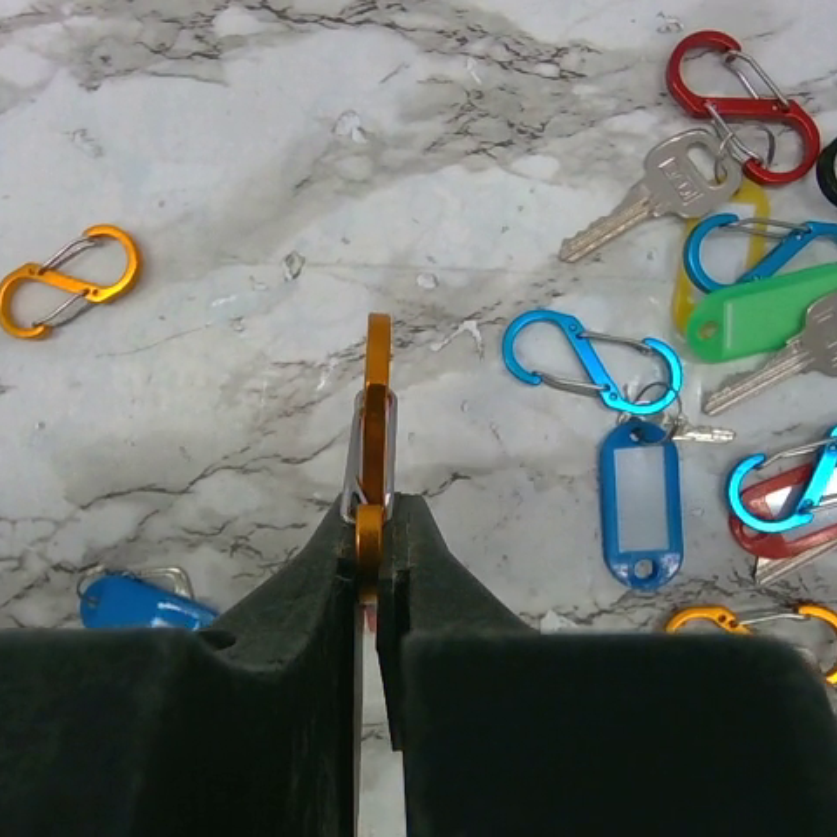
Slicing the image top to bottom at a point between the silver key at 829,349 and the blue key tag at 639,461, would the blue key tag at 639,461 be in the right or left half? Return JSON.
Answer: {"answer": "left"}
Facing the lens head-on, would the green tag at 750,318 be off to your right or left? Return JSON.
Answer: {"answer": "left"}
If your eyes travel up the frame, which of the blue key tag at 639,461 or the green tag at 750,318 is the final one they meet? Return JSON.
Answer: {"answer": "the green tag"}
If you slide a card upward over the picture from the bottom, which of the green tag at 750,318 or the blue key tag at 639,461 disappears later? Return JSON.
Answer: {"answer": "the green tag"}
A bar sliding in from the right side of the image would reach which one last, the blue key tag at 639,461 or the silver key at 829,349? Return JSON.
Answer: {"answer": "the blue key tag"}
